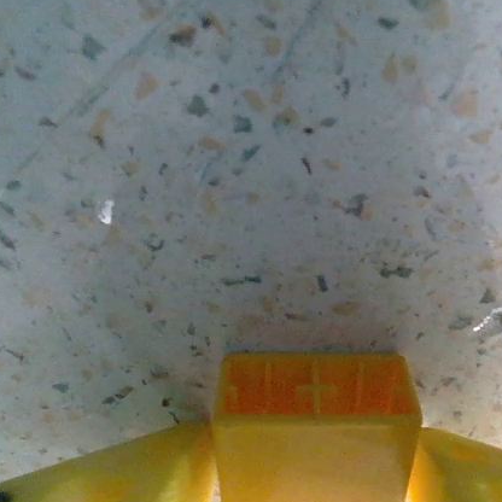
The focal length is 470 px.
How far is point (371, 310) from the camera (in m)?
0.078
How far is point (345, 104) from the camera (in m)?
0.061
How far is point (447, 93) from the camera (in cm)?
6.0
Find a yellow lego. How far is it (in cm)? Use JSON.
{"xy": [317, 430], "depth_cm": 6.9}
